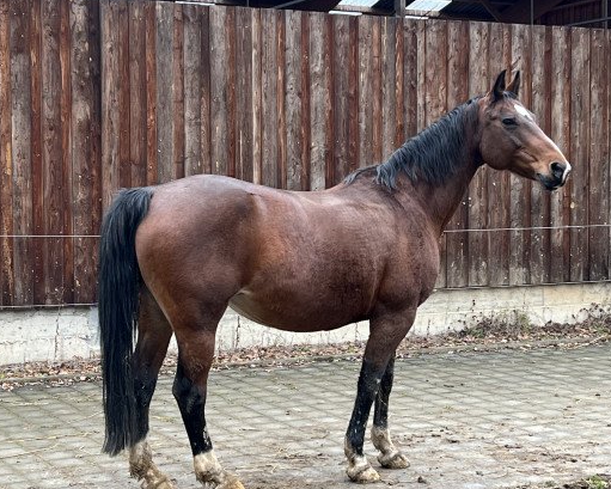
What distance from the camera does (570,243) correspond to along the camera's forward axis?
10.6 m

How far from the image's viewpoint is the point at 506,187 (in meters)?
10.3

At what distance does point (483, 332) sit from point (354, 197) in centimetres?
497

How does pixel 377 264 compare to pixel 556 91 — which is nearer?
pixel 377 264

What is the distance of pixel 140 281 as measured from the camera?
4.93 metres

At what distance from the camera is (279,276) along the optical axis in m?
4.97

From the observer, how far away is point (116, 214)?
16.0 ft

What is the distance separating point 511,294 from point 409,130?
2030 millimetres

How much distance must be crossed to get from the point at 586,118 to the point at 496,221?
1582 millimetres

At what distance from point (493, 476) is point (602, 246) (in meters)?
6.06

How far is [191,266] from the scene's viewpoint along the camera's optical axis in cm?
473

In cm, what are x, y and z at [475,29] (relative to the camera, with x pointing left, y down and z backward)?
(-173, -219, -1014)

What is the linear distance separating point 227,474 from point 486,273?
5753mm

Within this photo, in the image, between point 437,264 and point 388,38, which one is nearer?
point 437,264

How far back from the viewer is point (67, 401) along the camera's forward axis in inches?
287

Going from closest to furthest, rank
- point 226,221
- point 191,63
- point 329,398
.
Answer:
point 226,221
point 329,398
point 191,63

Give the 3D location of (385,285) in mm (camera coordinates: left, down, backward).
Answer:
(-427, 217, -5316)

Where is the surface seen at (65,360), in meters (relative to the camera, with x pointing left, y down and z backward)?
(2.03, 0.98, -8.41)

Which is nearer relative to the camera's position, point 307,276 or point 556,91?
point 307,276

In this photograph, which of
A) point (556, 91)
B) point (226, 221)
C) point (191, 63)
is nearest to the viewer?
point (226, 221)

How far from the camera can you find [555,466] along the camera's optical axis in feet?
17.9

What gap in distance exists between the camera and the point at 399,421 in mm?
6672

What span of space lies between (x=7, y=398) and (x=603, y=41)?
23.7 ft
